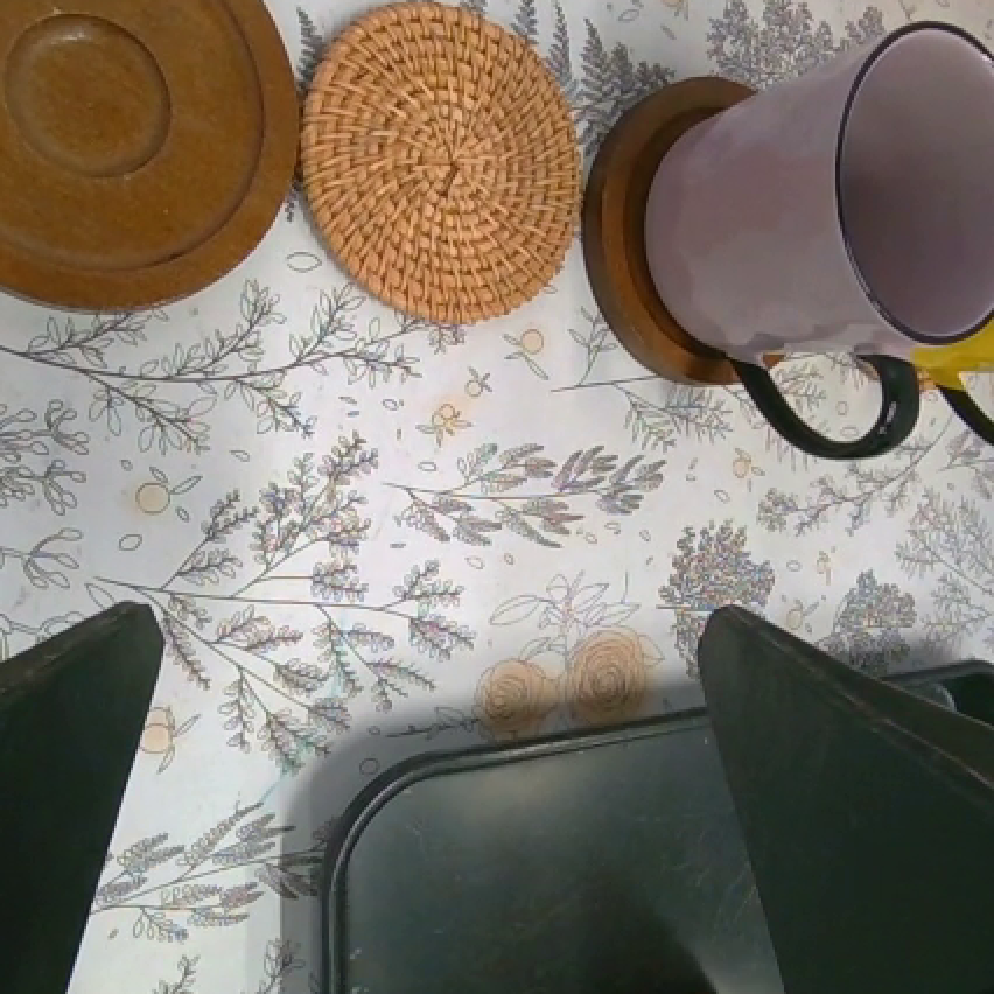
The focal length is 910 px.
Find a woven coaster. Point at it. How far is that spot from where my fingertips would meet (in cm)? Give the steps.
Where the fingertips would meet: at (425, 618), depth ≈ 14.9 cm
Woven coaster: at (439, 143), depth ≈ 27.9 cm
Ahead = object depth − fingertip depth = 27.9 − 14.9 = 13.0 cm
Right of the fingertips ≈ 0.1 cm
Down from the fingertips ≈ -13.0 cm
Distance = √(ahead² + right² + down²) = √(13.0² + 0.1² + (-13.0)²) = 18.4 cm
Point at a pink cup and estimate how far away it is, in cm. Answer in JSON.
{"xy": [829, 222], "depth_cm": 24.0}
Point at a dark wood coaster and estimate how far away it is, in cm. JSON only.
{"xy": [73, 101], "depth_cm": 23.1}
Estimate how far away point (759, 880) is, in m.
0.125
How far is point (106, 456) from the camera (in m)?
0.248
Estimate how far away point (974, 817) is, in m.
0.075
